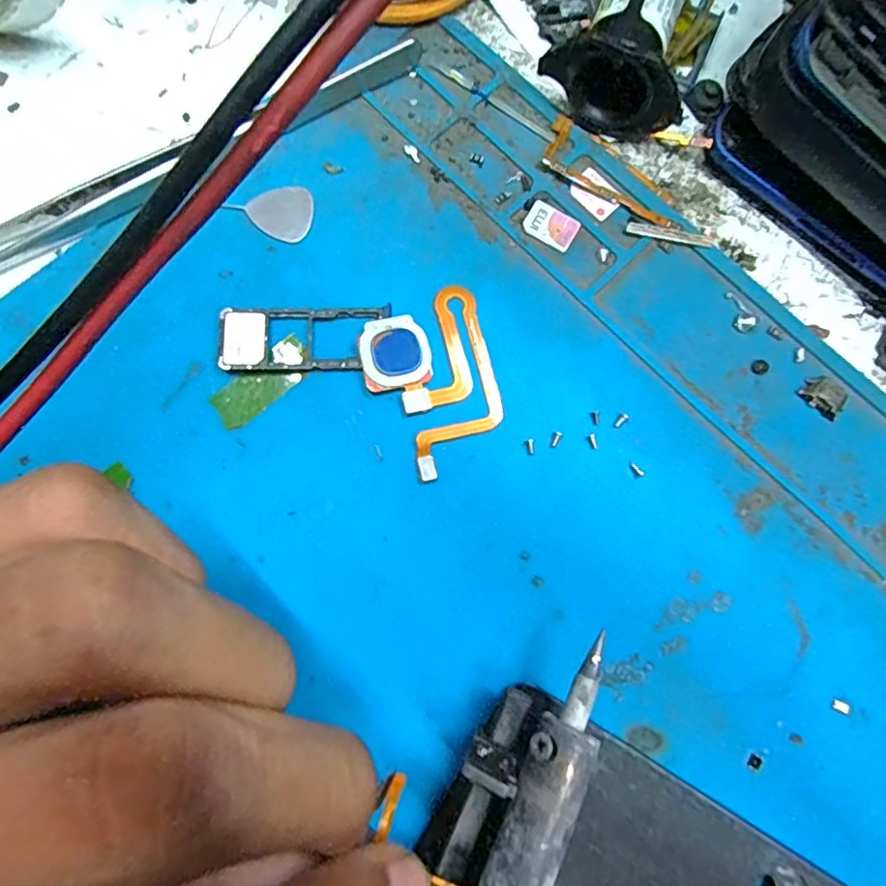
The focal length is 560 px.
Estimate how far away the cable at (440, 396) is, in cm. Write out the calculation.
Endpoints: (365, 325), (437, 478)
True size ≈ 3.8 cm
Size in pixels = √((437 − 365)² + (478 − 325)²) = 169 px
Distance = focal length × true size / size in pixels = 560 × 3.8 / 169 = 12.6 cm
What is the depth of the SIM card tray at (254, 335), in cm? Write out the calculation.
Endpoints: (219, 319), (390, 316)
True size ≈ 3.8 cm
Size in pixels = √((390 − 219)² + (319 − 316)²) = 171 px
Distance = focal length × true size / size in pixels = 560 × 3.8 / 171 = 12.4 cm
